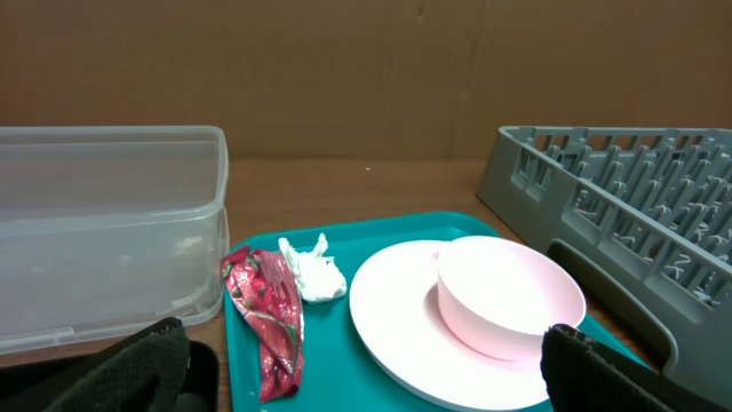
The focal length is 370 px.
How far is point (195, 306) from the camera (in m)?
0.303
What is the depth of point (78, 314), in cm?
27.1
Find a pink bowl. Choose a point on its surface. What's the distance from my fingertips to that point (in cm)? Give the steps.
Where the fingertips would meet: at (363, 338), depth ≈ 9.5 cm
Pink bowl: at (510, 300), depth ≈ 35.7 cm
Ahead = object depth - fingertip depth = 35.7 - 9.5 = 26.2 cm
Right of the fingertips ≈ 13.9 cm
Down from the fingertips ≈ 5.6 cm
Total distance = √(ahead² + right² + down²) = √(26.2² + 13.9² + 5.6²) = 30.2 cm
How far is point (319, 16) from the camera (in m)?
0.516
